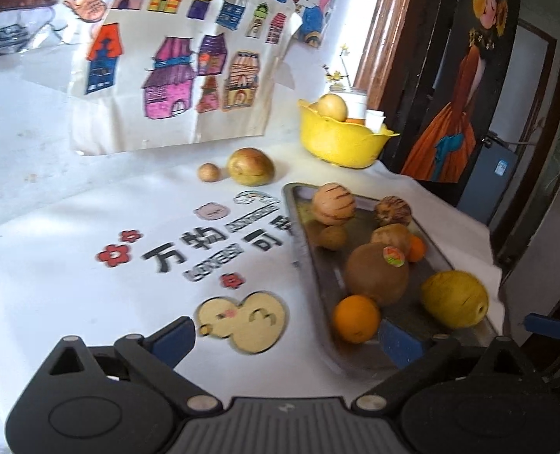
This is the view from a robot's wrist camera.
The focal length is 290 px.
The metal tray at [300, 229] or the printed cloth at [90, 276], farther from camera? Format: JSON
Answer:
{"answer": "metal tray"}
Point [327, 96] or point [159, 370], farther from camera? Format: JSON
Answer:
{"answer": "point [327, 96]"}
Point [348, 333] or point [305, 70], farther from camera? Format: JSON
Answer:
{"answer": "point [305, 70]"}
